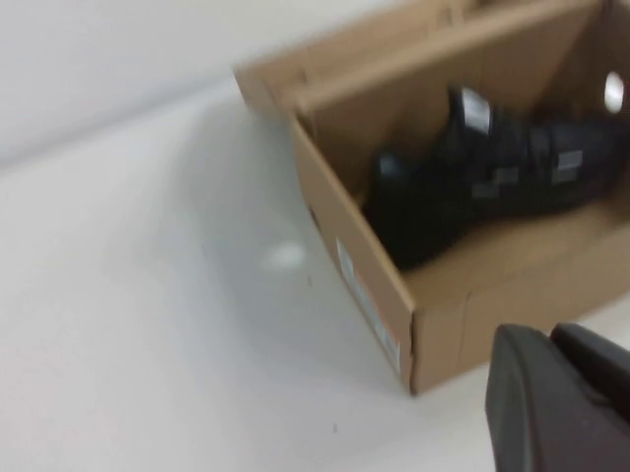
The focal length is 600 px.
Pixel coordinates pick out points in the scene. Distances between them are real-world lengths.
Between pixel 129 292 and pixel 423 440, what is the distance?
11.93 inches

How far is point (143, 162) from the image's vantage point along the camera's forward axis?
0.678m

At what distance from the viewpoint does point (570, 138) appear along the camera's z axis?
52.2cm

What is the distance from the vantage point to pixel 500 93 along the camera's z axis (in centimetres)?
56.2

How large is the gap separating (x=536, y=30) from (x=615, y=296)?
9.32 inches

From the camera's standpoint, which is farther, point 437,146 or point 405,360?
point 437,146

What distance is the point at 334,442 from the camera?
1.505 feet

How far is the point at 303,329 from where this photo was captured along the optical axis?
52.1cm

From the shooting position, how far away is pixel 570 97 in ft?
1.967

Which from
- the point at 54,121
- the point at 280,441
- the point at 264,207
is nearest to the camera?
the point at 280,441

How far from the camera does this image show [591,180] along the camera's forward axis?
1.731 ft

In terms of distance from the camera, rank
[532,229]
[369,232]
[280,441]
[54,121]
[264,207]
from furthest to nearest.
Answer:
[54,121]
[264,207]
[532,229]
[280,441]
[369,232]

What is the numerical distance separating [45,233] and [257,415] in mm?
319

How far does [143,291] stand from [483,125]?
34.1 cm

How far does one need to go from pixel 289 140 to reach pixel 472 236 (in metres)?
0.236

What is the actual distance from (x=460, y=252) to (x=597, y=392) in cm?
46.5

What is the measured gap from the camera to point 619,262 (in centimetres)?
41.0

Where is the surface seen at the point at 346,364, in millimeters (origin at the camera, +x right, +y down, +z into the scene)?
(29, 96, 496)

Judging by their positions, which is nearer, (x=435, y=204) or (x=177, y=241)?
(x=435, y=204)

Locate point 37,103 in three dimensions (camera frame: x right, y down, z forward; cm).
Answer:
(-30.3, -16.2, 66.9)

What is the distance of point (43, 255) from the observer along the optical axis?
0.616 meters

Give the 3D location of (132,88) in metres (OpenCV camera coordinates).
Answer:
(-0.208, -0.188, 0.699)

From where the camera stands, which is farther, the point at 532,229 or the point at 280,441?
the point at 532,229
